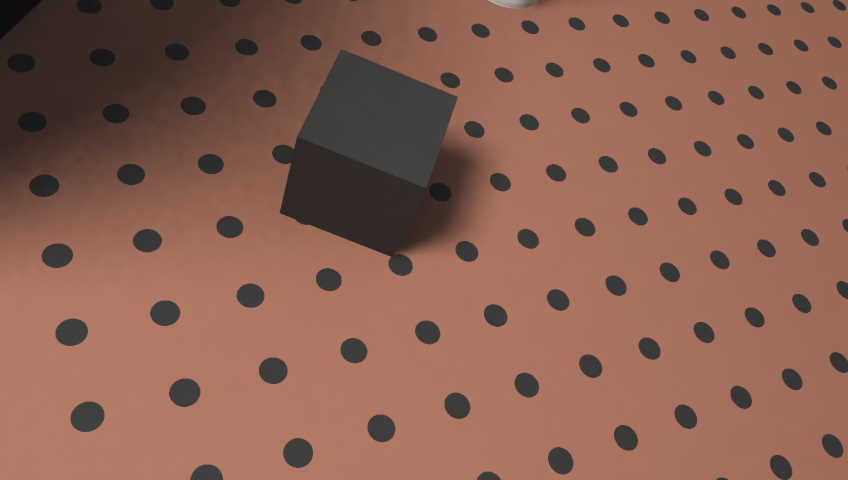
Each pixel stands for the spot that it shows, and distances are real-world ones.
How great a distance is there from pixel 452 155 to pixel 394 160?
8.1cm

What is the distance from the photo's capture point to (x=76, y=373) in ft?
0.871

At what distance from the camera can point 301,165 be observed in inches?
11.55

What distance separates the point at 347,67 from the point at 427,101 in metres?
0.034

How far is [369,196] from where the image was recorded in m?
0.297

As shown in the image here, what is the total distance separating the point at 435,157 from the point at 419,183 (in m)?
0.015

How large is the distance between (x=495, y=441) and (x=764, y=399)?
0.130 m

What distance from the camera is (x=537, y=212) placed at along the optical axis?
1.184 feet

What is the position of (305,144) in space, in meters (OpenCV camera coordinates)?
(-0.043, -0.035, 0.283)

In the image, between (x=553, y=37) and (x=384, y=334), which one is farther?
(x=553, y=37)

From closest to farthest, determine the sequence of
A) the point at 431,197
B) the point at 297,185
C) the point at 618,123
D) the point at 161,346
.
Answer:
1. the point at 161,346
2. the point at 297,185
3. the point at 431,197
4. the point at 618,123

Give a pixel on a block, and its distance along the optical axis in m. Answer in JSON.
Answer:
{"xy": [366, 153], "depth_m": 0.286}

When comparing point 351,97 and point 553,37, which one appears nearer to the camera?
point 351,97

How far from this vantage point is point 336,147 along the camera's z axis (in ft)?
0.930

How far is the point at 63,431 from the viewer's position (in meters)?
0.255

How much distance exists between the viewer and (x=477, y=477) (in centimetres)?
28.5

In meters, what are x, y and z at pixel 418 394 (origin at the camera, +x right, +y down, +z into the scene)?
(-0.002, 0.059, 0.296)

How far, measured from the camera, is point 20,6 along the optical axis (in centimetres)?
33.1
